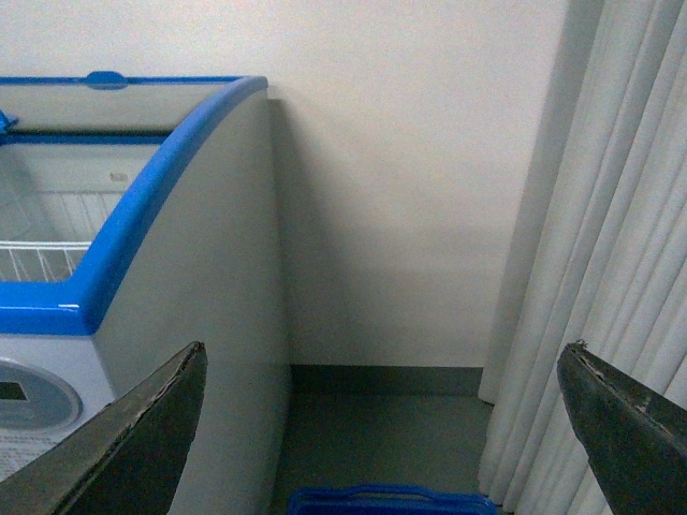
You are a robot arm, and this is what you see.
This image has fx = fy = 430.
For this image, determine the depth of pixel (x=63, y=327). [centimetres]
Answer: Approximately 26.7 cm.
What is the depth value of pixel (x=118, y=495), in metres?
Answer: 0.067 m or so.
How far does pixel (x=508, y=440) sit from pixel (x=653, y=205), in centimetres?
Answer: 57.0 cm
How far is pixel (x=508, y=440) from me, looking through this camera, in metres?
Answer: 0.856 m.
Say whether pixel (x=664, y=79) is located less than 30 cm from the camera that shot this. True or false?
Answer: False.
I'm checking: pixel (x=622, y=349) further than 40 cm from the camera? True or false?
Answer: True.
